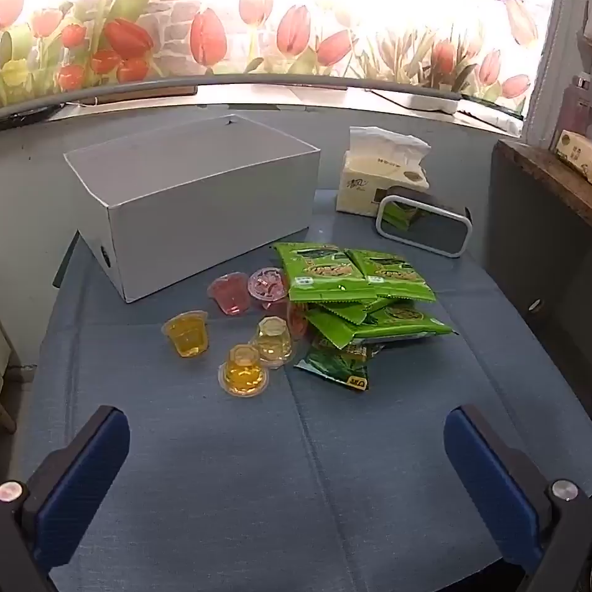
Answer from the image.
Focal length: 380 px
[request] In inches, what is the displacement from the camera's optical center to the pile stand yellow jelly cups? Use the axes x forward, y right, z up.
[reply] (13.8, -3.9, -1.3)
